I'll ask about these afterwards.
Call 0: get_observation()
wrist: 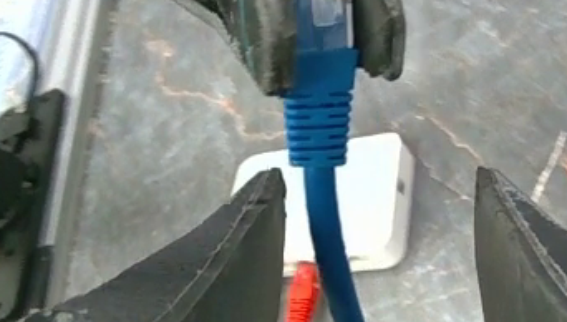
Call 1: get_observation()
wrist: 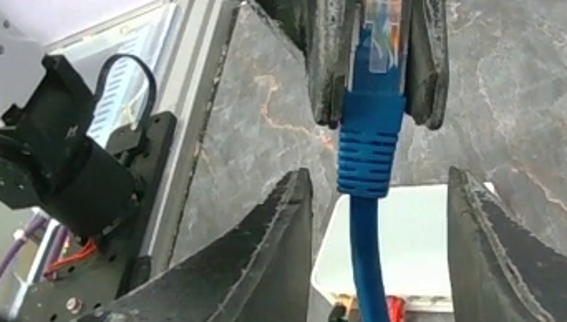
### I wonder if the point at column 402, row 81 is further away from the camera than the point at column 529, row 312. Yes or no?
Yes

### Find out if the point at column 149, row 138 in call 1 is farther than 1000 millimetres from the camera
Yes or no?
No

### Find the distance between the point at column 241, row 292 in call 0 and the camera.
102 millimetres

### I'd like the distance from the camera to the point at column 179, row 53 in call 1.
725 millimetres

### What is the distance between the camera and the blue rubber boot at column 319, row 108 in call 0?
126 millimetres

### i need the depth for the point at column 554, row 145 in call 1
415 millimetres

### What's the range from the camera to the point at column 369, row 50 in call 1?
139 millimetres

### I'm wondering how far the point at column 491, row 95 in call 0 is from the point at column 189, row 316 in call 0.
343 millimetres

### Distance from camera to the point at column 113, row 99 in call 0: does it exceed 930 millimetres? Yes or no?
No

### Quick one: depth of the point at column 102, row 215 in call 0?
519 millimetres

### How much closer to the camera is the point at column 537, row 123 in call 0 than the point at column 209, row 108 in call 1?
277 millimetres

